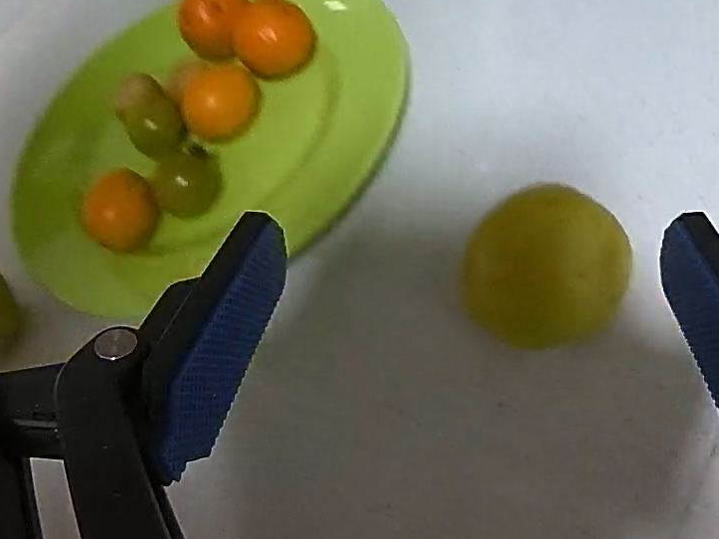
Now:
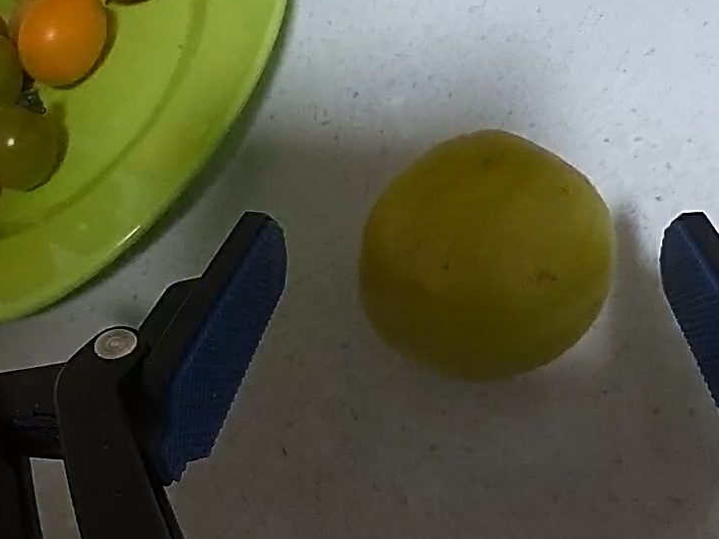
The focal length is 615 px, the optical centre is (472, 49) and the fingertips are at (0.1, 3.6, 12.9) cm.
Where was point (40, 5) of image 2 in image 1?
[198, 76]
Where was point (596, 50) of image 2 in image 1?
[637, 128]
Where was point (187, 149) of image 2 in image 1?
[326, 194]
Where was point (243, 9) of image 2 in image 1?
[369, 90]
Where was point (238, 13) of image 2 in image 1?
[365, 93]
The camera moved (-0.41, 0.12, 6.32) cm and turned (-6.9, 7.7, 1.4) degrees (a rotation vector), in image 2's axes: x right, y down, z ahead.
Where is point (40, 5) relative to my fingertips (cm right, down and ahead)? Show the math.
In image 1: (198, 76)
Lens distortion: too large to triangulate
Depth ≈ 17.6 cm
Right of the camera ≈ -15.2 cm
Down from the camera ≈ -1.5 cm
Offset = (right, down, depth) - fingertips = (-15.2, -1.5, 17.6) - (0.1, 3.6, 12.9) = (-15.3, -5.1, 4.7) cm
Is that point where the fingertips would close? no
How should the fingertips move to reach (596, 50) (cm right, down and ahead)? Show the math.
In image 1: (637, 128)
Lens distortion: too large to triangulate
Depth ≈ 18.3 cm
Right of the camera = (x - centre x) × depth / focal length = (596 - 472) × 18.3 / 615 = 3.7 cm
Down from the camera = (y - centre y) × depth / focal length = (50 - 49) × 18.3 / 615 = 0.0 cm
Offset = (right, down, depth) - fingertips = (3.7, 0.0, 18.3) - (0.1, 3.6, 12.9) = (3.6, -3.6, 5.4) cm
Is that point where the fingertips would close? no
